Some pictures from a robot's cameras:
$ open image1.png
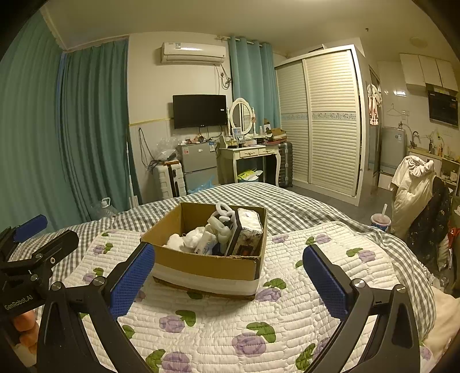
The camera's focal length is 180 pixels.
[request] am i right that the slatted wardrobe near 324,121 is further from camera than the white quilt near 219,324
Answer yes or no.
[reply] yes
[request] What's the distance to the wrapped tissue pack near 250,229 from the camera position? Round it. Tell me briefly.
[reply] About 0.3 m.
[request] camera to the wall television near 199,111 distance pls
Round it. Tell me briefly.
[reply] Estimated at 2.0 m.
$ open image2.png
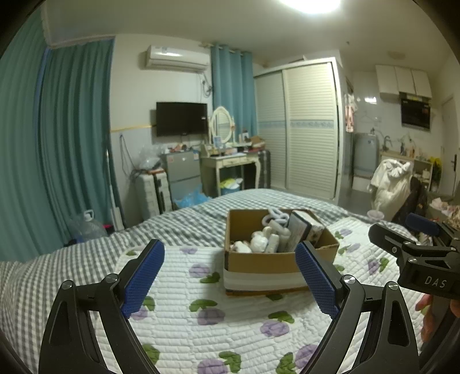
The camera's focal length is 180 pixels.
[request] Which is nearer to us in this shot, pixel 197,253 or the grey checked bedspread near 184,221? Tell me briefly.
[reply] Pixel 197,253 sits closer.
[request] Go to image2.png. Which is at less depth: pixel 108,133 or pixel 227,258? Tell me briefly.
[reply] Pixel 227,258 is in front.
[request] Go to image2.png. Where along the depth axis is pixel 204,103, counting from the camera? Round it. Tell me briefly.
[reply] 2.1 m or so.
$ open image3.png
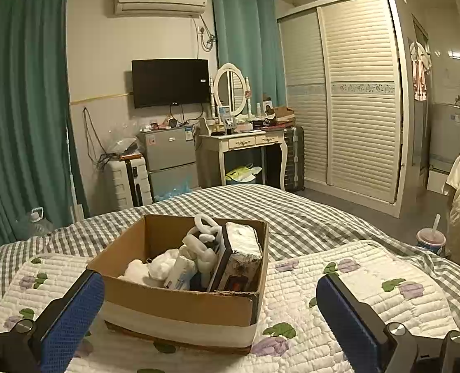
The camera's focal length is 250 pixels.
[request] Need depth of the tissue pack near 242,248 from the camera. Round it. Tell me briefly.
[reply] It's about 0.3 m away.
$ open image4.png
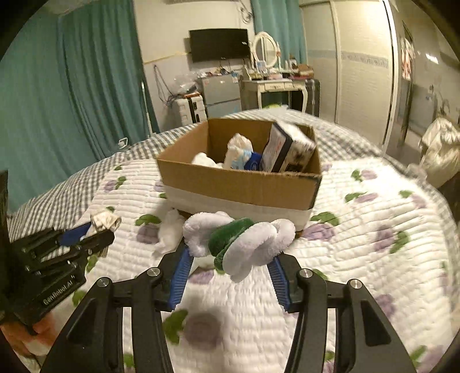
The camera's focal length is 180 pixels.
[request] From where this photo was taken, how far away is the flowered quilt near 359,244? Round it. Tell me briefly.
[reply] It's roughly 0.2 m from the lens.
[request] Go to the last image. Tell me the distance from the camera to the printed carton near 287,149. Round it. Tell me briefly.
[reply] The camera is 0.2 m from the printed carton near 287,149.
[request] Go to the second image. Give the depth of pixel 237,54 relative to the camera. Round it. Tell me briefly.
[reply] Roughly 2.2 m from the viewpoint.
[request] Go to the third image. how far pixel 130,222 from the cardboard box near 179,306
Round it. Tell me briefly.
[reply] Best guess: 0.4 m.
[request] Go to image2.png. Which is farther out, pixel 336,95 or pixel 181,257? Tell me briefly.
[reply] Pixel 336,95, it's more distant.
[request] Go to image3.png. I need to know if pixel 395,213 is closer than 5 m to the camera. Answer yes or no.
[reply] yes
